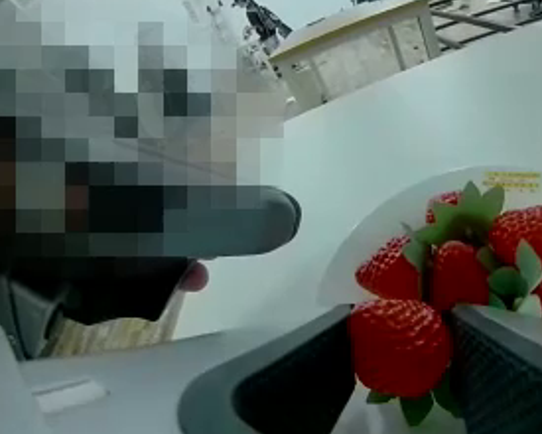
<question>Looking at this photo, what's the depth of the spot at pixel (271, 273)? In m, please.</question>
<answer>Around 0.213 meters</answer>
<question>Which is nearer to us in this shot, the spot at pixel (332, 265) or the single strawberry near (397, 350)?</question>
<answer>The single strawberry near (397, 350)</answer>
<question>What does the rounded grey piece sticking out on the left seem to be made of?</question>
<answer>It seems to be made of smooth plastic or rubber.</answer>
<question>From the spot at pixel (381, 172), how far is the single strawberry near (397, 350)? In m, please.</question>
<answer>Around 0.153 meters</answer>
<question>Checking: how far is the spot at pixel (422, 18) from my camera right now? In m, please.</question>
<answer>Around 1.024 meters</answer>
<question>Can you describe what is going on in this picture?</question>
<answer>A dark gripper is holding a red strawberry between its jaws, beside a white plate with more strawberries on it. The plate is on a white surface. The upper left of the picture is pixelated, with a rounded grey object sticking out of that area.</answer>
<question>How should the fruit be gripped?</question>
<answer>Gently, so it isn't crushed.</answer>
